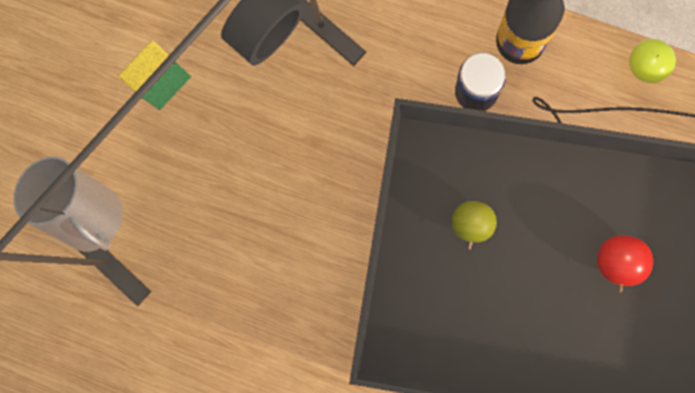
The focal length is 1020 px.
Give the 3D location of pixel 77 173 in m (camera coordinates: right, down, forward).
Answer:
(-0.327, -0.028, 1.228)

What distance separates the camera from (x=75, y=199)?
1.217 metres

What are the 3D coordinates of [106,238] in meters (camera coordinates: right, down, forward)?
(-0.302, 0.052, 1.279)

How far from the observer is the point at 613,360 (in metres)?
1.494

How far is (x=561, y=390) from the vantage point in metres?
1.495

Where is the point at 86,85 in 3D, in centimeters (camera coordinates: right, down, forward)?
(-40.7, -17.4, 157.8)

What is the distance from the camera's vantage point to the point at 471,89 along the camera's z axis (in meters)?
1.409

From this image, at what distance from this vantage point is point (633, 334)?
4.907ft

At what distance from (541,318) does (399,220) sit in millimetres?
252

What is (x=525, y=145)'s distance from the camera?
1.528 m

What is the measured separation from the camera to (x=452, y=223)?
4.873ft

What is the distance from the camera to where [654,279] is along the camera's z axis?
1501 millimetres

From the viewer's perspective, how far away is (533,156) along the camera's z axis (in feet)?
5.006
